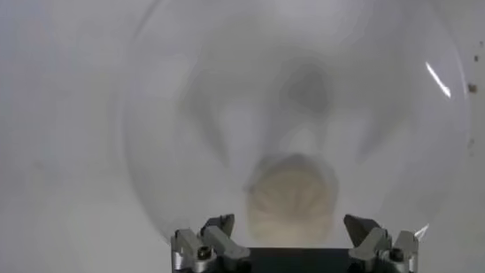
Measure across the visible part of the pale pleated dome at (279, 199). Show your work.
Physical size ~ 9.1 cm
Opposite edges: (247, 199), (336, 199)
Size in the image = 336 - 247 = 89 px
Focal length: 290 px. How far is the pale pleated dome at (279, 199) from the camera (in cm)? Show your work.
Distance from the camera = focal length * physical size / size in the image = 290 * 9.1 / 89 = 29.7 cm
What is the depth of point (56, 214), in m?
0.273
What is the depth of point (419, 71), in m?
0.280
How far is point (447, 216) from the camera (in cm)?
31.6
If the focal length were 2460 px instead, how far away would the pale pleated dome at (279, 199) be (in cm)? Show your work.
Distance from the camera = focal length * physical size / size in the image = 2460 * 9.1 / 89 = 251.5 cm
